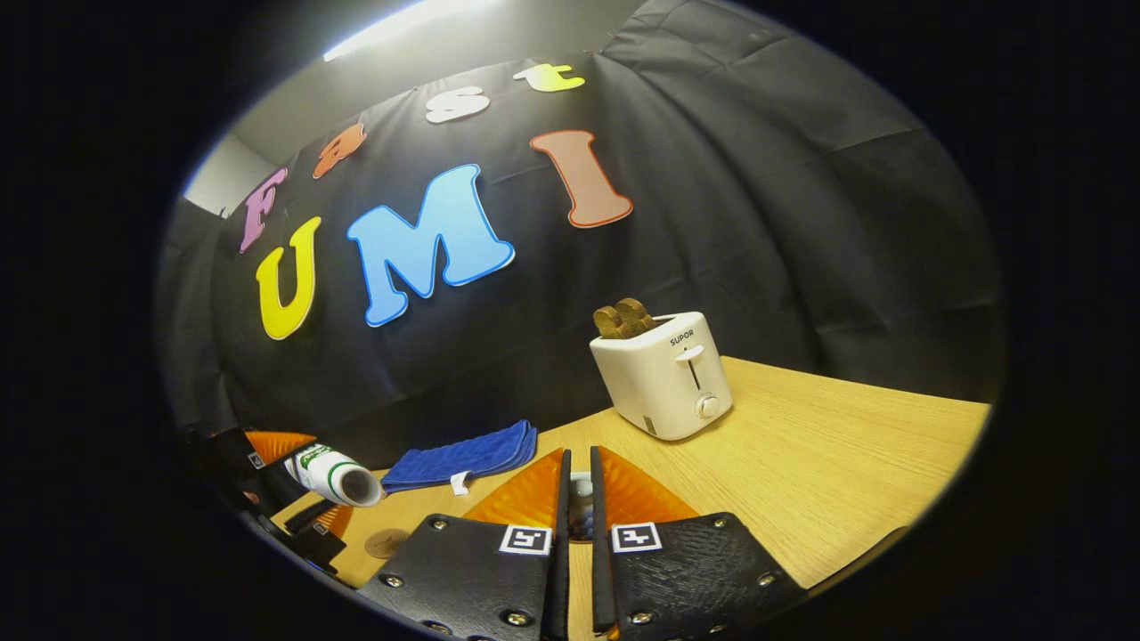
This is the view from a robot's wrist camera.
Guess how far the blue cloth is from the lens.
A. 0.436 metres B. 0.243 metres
A
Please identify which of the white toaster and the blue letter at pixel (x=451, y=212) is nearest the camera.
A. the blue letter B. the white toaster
B
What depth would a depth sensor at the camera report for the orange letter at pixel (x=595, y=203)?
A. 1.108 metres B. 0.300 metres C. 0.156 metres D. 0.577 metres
D
